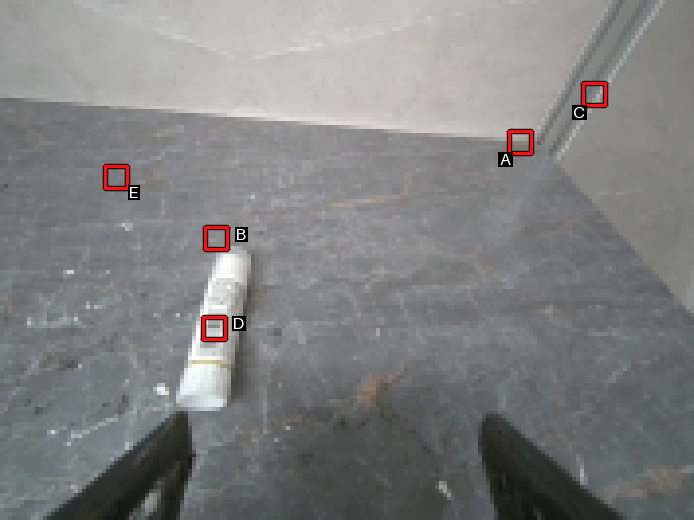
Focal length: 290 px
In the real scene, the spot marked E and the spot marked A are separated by 502 millimeters, point to point.
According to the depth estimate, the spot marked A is 422 millimeters from the camera.
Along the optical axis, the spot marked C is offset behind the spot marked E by 109 millimeters.
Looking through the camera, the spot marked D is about 167 millimeters away.
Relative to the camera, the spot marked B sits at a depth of 244 millimeters.
